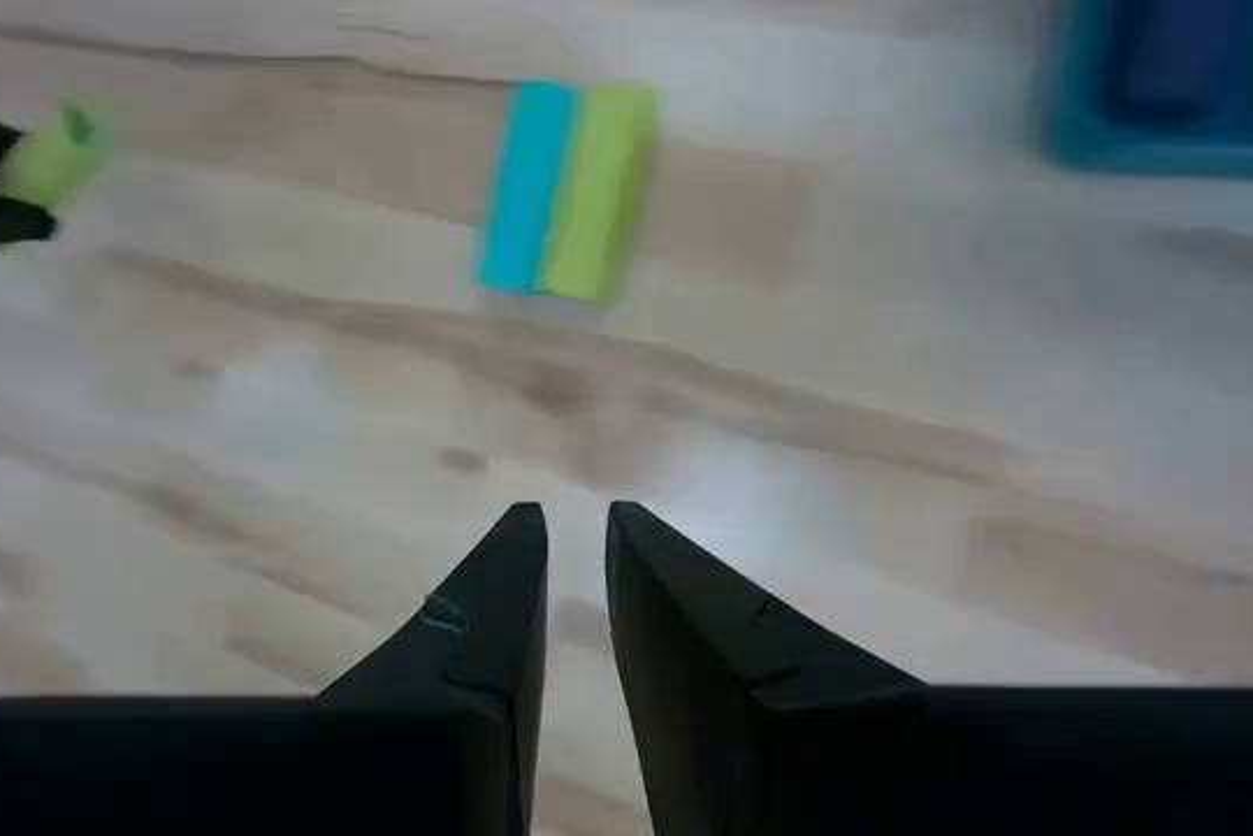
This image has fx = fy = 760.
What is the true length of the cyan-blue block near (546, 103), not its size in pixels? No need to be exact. About 76 millimetres.
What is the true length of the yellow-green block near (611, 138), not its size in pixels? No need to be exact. About 75 millimetres.
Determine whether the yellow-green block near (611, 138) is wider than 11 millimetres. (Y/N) Y.
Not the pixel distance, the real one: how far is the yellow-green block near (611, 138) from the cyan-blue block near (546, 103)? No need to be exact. About 28 millimetres.
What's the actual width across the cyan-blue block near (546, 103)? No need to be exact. About 23 millimetres.
